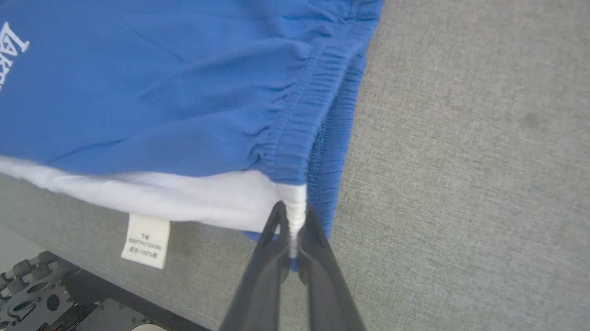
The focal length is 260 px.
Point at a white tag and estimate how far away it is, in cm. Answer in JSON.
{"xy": [145, 241], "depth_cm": 12.9}
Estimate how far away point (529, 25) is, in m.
0.133
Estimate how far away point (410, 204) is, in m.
0.133
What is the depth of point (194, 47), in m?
0.146
